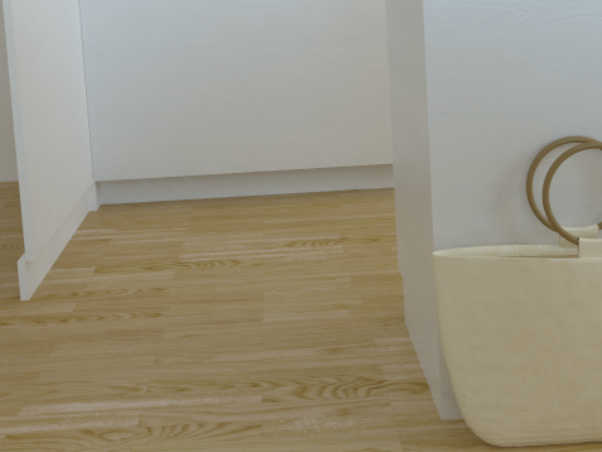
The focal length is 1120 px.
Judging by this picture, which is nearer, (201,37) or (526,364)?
(526,364)

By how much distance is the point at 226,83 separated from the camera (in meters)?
3.64

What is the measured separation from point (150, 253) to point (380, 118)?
37.8 inches

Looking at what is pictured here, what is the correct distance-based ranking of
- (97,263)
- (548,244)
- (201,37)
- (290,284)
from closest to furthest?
(548,244)
(290,284)
(97,263)
(201,37)

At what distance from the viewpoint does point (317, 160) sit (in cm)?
372

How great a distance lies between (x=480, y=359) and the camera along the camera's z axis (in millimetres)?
1839

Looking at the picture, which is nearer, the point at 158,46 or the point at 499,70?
the point at 499,70

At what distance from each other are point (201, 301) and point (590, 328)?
1.15m

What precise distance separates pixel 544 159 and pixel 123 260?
153 centimetres

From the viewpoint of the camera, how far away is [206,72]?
3.63m

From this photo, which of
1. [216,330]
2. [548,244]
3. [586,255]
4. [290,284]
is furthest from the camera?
[290,284]

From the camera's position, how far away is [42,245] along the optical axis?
2879 mm

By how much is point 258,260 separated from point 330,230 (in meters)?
0.35

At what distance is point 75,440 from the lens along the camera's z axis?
1996 millimetres

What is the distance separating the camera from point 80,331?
8.38 ft

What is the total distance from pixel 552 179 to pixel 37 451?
0.99 metres

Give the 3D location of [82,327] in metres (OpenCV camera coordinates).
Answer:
(-0.50, 0.23, 2.58)

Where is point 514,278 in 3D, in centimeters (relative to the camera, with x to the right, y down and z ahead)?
(34, 8, 180)

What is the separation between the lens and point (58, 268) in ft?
10.1

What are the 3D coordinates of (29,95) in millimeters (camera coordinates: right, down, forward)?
(-688, -329, 2791)

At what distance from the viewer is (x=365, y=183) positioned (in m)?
3.83

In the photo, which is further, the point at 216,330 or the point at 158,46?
the point at 158,46

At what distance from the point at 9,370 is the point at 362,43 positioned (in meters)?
1.76
